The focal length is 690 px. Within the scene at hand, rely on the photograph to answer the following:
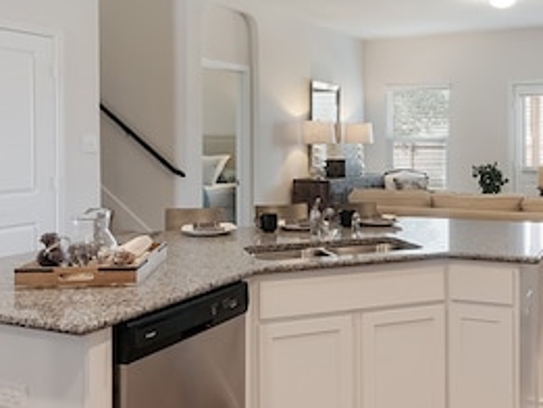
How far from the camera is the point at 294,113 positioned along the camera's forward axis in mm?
7568

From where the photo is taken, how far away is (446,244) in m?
2.80

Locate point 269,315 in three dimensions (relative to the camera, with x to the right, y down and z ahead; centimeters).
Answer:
(0, 40, 248)

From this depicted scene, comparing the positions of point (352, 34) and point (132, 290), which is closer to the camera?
point (132, 290)

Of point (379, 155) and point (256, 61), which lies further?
point (379, 155)

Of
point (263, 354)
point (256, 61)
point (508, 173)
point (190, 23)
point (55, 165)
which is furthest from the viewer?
point (508, 173)

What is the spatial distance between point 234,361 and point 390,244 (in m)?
0.96

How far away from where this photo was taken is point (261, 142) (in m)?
7.03

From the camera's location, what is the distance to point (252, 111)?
23.1 ft

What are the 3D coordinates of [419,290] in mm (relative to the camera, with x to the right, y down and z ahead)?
(584, 340, 2651)

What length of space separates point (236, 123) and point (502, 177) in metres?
3.25

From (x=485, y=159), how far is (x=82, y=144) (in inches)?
210

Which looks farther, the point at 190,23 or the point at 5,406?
the point at 190,23

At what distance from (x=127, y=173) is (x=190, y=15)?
1.46 meters

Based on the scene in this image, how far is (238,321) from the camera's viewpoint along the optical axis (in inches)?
91.6

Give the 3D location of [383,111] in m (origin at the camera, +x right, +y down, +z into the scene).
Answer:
(1.51, -1.23, 9.07)

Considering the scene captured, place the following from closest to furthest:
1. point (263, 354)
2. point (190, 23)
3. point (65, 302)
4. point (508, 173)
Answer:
1. point (65, 302)
2. point (263, 354)
3. point (190, 23)
4. point (508, 173)

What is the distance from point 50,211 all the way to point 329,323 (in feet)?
8.91

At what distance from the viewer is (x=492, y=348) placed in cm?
261

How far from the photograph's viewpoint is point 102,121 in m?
6.29

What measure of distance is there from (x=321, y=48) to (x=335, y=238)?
5.38 m

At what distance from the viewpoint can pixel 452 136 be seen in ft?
28.4

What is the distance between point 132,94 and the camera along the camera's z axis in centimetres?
622
